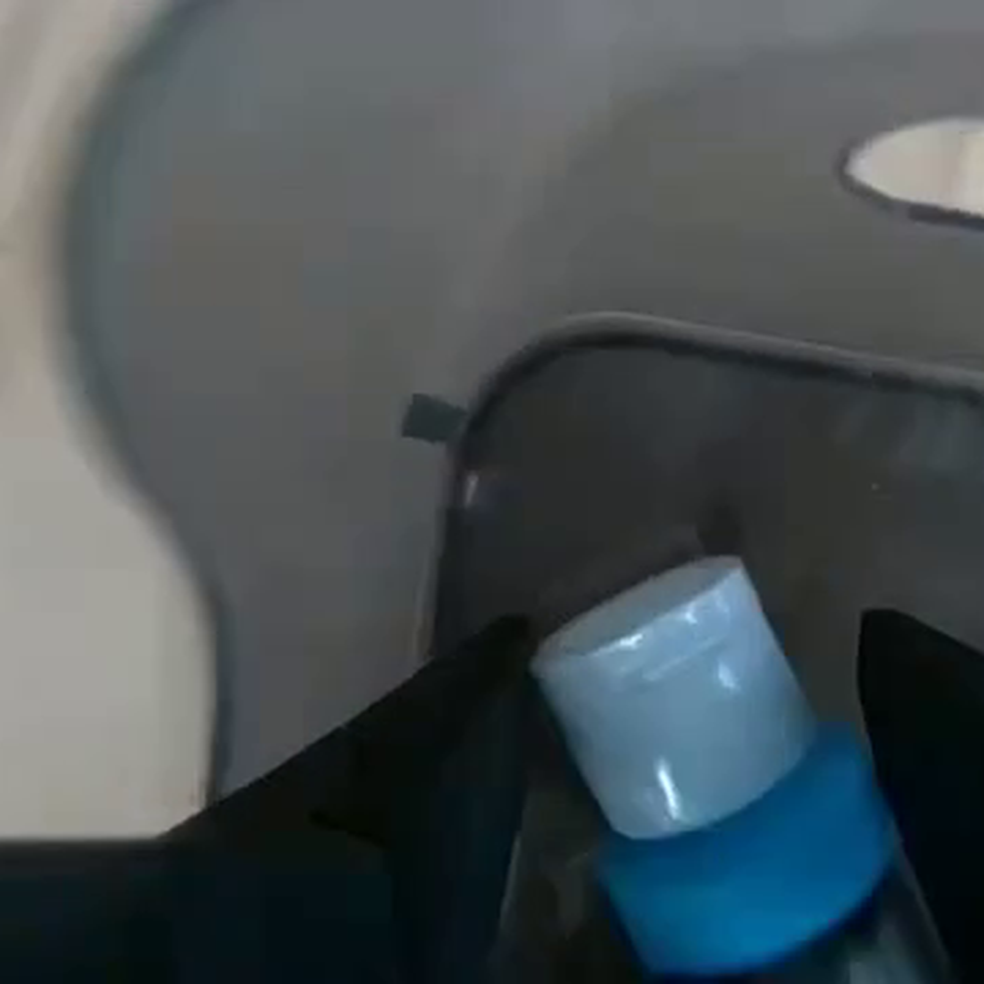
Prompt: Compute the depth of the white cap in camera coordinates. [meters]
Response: About 0.094 meters.

